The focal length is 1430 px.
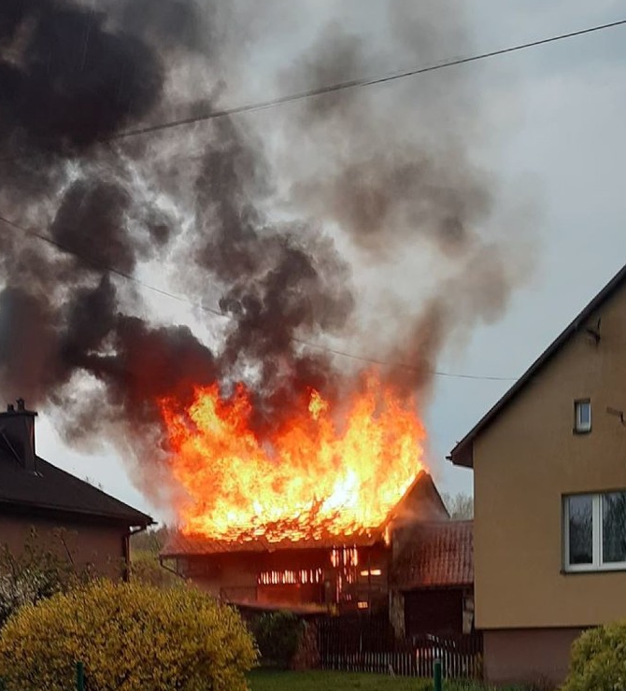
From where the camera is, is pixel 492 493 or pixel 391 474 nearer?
pixel 492 493

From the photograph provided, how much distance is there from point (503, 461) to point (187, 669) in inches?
535

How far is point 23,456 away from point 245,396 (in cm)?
701

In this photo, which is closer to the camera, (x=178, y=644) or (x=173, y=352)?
(x=178, y=644)

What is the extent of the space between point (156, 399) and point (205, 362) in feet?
6.07

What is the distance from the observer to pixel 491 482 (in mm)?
29137

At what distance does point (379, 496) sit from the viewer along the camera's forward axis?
39853mm

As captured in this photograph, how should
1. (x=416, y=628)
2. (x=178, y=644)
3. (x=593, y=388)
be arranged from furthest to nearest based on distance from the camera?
(x=416, y=628) → (x=593, y=388) → (x=178, y=644)

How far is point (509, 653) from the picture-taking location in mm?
28480

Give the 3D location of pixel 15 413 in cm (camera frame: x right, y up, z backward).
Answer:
(-838, -191, -4001)

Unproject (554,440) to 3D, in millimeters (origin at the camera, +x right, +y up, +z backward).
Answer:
(4781, -1877, -28369)

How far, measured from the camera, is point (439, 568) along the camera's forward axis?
3781 cm

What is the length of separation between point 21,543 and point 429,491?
13.3 m

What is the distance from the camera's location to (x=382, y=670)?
32195 mm

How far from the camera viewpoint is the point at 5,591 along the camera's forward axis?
19.3 meters

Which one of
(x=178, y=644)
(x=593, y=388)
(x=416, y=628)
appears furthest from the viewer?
(x=416, y=628)

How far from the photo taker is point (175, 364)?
43367 millimetres

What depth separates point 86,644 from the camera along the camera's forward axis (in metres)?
16.8

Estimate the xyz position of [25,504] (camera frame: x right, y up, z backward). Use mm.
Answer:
(-7228, -4009, -35778)

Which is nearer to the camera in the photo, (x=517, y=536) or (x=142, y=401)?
(x=517, y=536)

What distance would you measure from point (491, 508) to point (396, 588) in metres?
9.53

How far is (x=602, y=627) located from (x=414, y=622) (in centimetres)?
2369

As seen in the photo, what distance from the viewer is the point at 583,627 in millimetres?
27262
